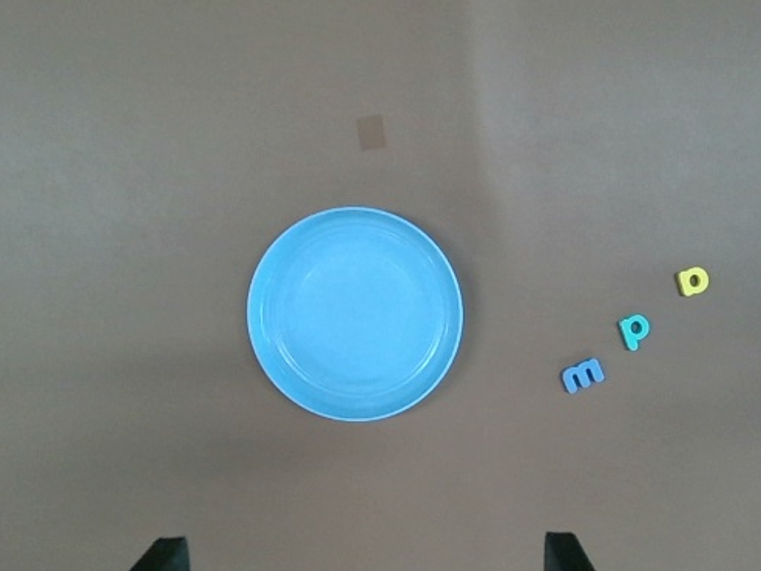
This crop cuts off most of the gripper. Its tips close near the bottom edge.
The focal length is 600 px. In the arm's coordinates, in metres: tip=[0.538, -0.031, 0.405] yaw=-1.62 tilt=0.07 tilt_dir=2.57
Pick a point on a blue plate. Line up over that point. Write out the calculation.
Blue plate: pixel (357, 314)
Spot straight below the gripper: (411, 322)
Gap right in the image ≈ -0.051 m
Gap up in the image ≈ 0.010 m
Image right, in the arm's axes = (cos(yaw), sin(yaw)) = (cos(-1.62), sin(-1.62)) = (-0.049, -0.999)
Image up, in the arm's axes = (-sin(yaw), cos(yaw)) = (0.999, -0.049)
Move = gap right × image right + gap up × image up = -0.051 × (-0.049, -0.999) + 0.010 × (0.999, -0.049) = (0.012, 0.050) m
Goal = tip + move = (0.538, -0.031) + (0.012, 0.050) = (0.550, 0.019) m
Length of the move = √(0.012² + 0.050²) = 0.051 m
Lined up to begin with (within 0.02 m)? 0.051 ≥ 0.02, so no
